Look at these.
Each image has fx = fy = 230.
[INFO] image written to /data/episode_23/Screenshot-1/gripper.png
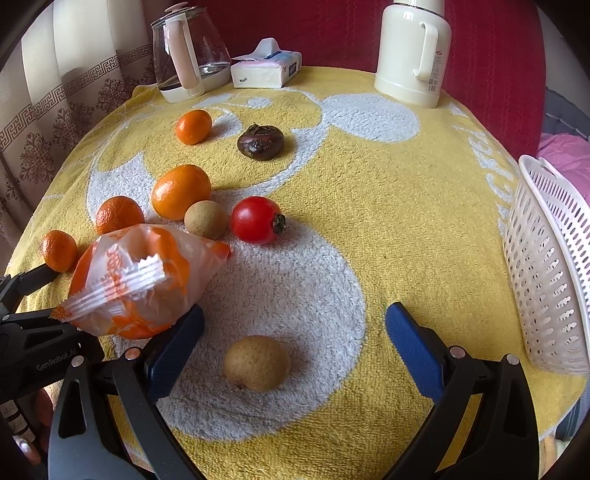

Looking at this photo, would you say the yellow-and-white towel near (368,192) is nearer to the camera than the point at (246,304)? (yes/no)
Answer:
no
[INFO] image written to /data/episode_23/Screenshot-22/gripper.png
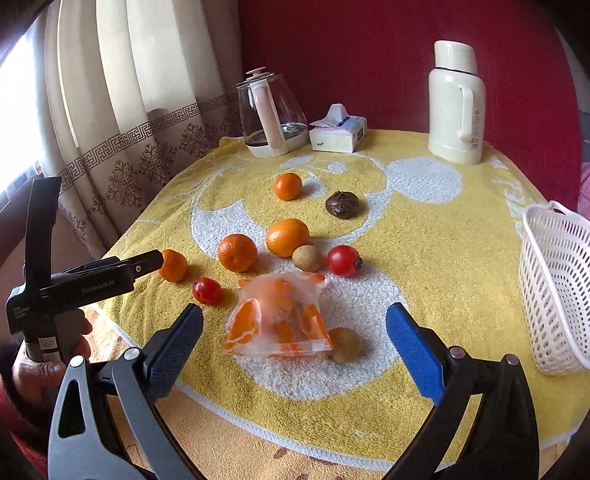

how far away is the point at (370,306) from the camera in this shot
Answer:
175 millimeters
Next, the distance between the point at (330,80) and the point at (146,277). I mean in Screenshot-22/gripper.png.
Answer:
974 millimeters
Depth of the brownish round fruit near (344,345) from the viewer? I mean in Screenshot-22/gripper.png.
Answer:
135 millimeters
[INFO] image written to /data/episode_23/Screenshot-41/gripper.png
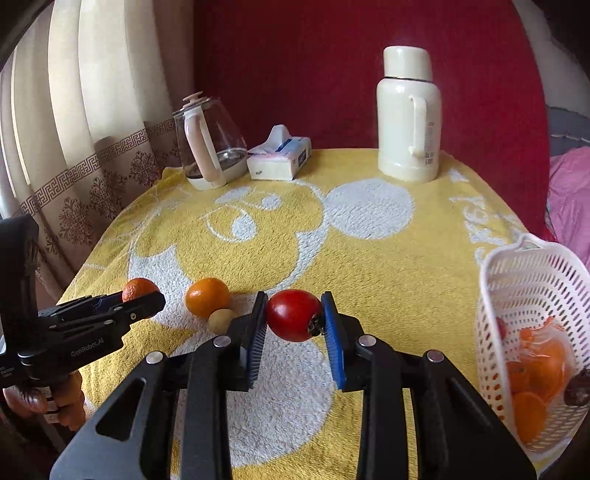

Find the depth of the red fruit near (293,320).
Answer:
107 millimeters
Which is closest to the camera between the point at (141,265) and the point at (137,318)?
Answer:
the point at (137,318)
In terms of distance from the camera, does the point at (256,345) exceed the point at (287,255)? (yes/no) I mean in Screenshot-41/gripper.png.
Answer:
no
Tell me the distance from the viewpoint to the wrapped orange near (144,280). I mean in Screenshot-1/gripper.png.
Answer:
73 millimeters
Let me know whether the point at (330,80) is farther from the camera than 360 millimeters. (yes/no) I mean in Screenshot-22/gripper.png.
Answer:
yes
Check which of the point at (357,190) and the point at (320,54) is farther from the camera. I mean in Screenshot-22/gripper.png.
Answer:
the point at (320,54)
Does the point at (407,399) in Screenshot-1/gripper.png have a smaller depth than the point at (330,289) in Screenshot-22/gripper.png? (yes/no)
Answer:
yes
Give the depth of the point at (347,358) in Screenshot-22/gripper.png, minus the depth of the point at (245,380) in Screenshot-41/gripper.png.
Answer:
70 millimeters
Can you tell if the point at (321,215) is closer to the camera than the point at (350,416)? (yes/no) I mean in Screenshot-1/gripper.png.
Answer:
no
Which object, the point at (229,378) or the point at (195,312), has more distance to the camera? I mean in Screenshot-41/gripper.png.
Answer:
the point at (195,312)
